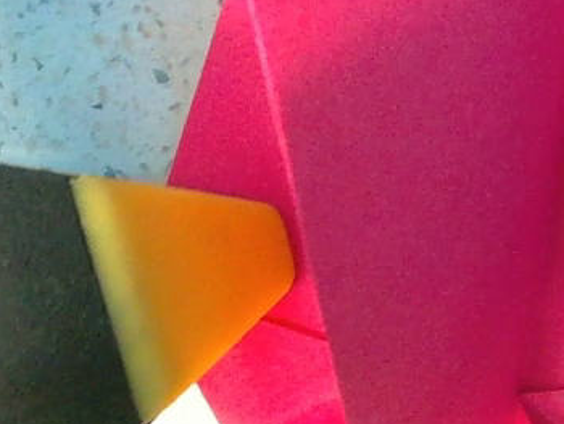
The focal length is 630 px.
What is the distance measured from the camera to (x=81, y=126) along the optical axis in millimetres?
156

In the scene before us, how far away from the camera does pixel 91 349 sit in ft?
0.29

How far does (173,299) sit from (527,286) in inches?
2.02

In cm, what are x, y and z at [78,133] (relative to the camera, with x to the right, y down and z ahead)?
(-4.7, -1.8, 15.7)

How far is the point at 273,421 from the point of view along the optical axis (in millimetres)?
127

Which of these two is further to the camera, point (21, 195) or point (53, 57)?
point (53, 57)

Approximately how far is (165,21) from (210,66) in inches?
0.86

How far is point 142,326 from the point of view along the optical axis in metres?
0.09

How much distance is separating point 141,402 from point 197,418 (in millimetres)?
58

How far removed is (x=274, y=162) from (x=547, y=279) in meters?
0.05

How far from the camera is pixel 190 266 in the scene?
95 mm

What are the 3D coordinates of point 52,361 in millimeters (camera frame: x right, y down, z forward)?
(-30, 20, 86)

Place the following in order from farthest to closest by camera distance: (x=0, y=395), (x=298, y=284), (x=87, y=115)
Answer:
(x=87, y=115) > (x=298, y=284) > (x=0, y=395)

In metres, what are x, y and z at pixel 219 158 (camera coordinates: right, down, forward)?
(-0.011, -0.010, 0.124)

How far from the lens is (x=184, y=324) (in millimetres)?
93

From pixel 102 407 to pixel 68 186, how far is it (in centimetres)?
3.0

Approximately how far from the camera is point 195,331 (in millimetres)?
94

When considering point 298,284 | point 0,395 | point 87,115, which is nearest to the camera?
point 0,395

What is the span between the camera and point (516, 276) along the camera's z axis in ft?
0.28

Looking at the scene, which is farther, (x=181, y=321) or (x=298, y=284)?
(x=298, y=284)

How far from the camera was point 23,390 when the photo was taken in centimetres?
8.6

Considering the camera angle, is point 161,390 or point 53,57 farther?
point 53,57
